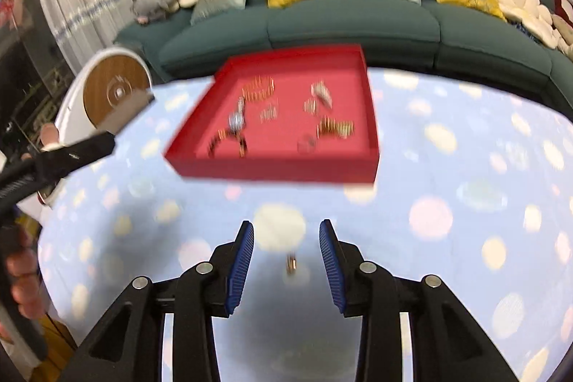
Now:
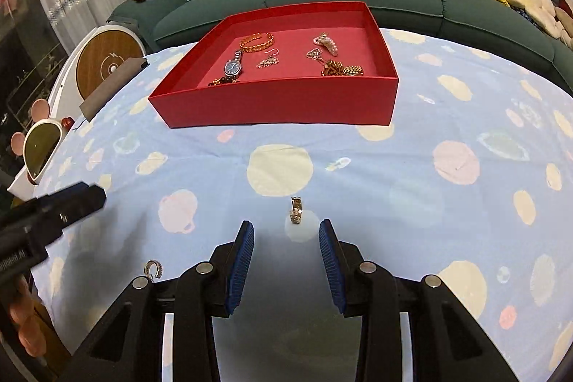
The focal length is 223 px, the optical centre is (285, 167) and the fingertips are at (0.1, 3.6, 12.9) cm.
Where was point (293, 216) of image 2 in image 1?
[288, 269]
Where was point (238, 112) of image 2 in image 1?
[242, 173]
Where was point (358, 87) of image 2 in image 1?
[346, 161]
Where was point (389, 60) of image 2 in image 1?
[374, 130]
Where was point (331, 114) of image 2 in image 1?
[323, 177]
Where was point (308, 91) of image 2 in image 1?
[301, 164]
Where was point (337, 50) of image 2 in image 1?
[331, 103]
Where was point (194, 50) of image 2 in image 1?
[200, 101]
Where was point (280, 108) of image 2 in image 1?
[278, 174]
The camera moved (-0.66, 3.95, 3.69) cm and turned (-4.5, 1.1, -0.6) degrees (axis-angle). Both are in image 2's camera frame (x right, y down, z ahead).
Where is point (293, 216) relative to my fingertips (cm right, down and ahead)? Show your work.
Same point in image 1: (288, 269)
Lens distortion: too large to triangulate
Depth ~ 14.8 cm
Right of the camera = (x - centre x) * depth / focal length = (293 - 285) * 14.8 / 223 = 0.5 cm
Down from the camera = (y - centre y) * depth / focal length = (216 - 167) * 14.8 / 223 = 3.3 cm
Offset = (right, down, depth) - fingertips = (0.5, 3.3, 14.8) - (0.1, 3.6, 12.9) = (0.4, -0.3, 1.9) cm
Between the fingers? no
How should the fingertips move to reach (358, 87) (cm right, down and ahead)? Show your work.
Same point in image 1: (346, 161)
Lens distortion: too large to triangulate
Depth ~ 15.1 cm
Right of the camera ~ 5.4 cm
Down from the camera ~ -5.9 cm
Offset = (right, down, depth) - fingertips = (5.4, -5.9, 15.1) - (0.1, 3.6, 12.9) = (5.3, -9.5, 2.2) cm
Between the fingers? no
